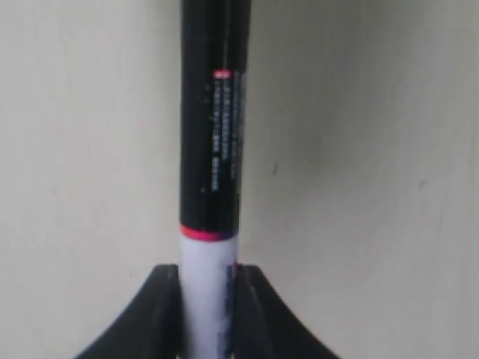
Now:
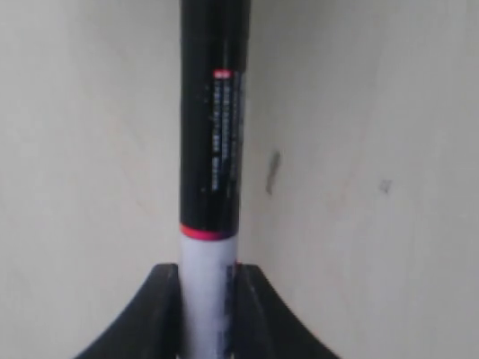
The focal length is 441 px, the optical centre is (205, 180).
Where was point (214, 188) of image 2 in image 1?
moved
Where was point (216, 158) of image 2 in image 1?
moved
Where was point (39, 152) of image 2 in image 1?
out of view
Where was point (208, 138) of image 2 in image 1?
moved
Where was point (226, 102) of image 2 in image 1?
moved
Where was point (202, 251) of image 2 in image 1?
moved
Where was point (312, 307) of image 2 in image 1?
out of view
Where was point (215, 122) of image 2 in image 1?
moved
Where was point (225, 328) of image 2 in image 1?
moved
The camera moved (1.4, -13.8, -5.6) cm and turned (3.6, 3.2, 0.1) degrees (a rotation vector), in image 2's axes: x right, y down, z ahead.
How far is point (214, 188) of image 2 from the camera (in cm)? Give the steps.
Match in image 1: it moved, so can't triangulate
Depth ≈ 8.9 cm
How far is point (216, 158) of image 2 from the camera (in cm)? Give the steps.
Match in image 1: it moved, so can't triangulate
Depth ≈ 8.7 cm
